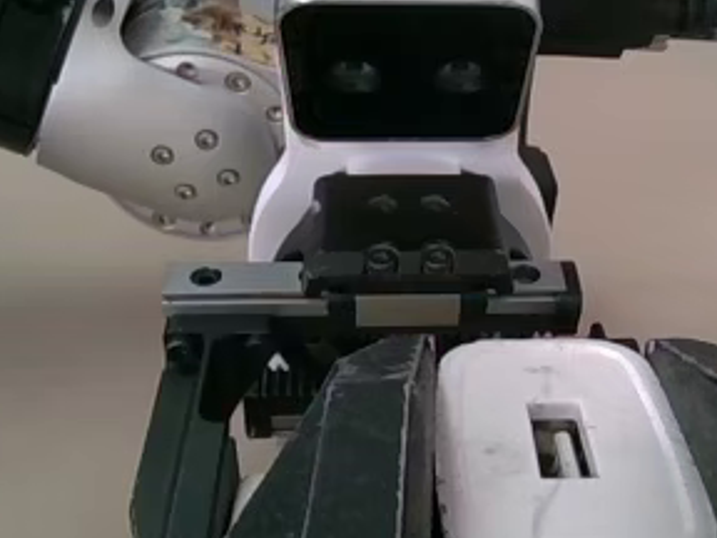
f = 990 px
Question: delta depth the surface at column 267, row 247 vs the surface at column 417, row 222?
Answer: 1.3 in.

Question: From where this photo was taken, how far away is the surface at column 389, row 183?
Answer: 7.5 in.

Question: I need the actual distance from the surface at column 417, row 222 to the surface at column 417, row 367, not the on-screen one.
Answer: 3.8 in.

